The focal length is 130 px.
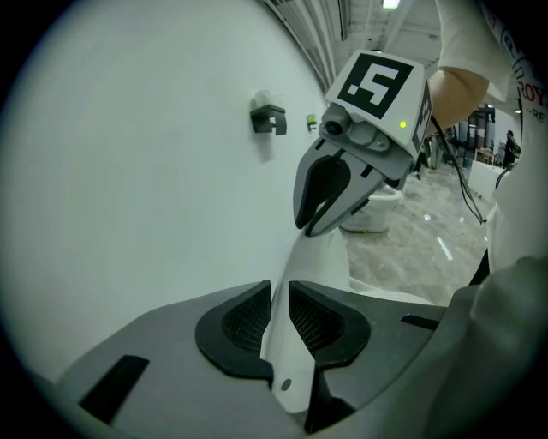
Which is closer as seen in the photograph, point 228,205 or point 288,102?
point 228,205

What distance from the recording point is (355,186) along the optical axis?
11.1 cm

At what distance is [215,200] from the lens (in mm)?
378

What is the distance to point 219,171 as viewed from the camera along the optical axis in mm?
384

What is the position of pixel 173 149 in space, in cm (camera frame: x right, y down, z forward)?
(-25.6, -16.9, 24.7)

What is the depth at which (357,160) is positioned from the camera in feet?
0.359

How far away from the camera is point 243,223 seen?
497mm

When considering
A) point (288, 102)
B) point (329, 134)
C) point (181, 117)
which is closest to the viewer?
point (329, 134)

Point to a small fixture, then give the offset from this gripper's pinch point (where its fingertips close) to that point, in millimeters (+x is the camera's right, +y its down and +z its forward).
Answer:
(267, 117), offset (-50, -498, 374)

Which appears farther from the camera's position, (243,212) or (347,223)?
(347,223)

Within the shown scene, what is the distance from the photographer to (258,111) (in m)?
0.464

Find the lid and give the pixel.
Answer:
(321, 257)

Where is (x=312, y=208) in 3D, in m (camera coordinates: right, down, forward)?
(0.045, -0.012, 0.159)

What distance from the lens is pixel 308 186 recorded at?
0.499 ft

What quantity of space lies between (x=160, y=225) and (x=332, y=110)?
37.2 centimetres

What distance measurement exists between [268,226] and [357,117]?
60.1 cm

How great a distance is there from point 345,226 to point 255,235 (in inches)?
42.75

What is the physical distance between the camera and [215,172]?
37.0 cm

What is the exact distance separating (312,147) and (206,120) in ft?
1.223
